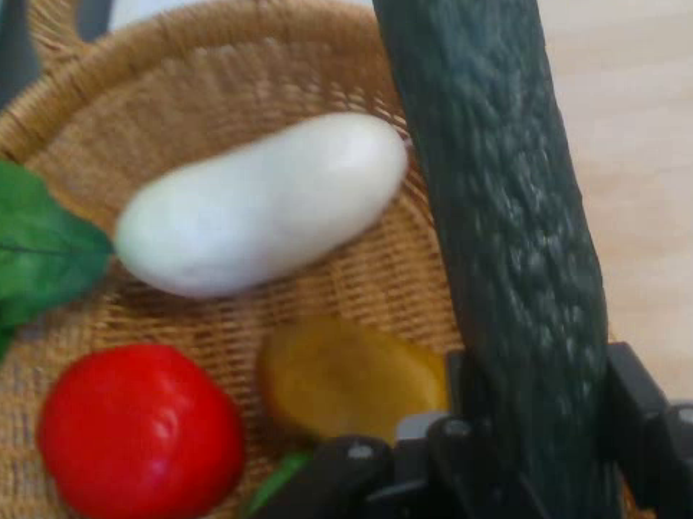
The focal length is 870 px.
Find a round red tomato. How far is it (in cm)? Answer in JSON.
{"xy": [140, 437], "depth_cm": 32.0}
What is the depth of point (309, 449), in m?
0.33
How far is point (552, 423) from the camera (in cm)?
16.1
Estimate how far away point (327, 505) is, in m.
0.12
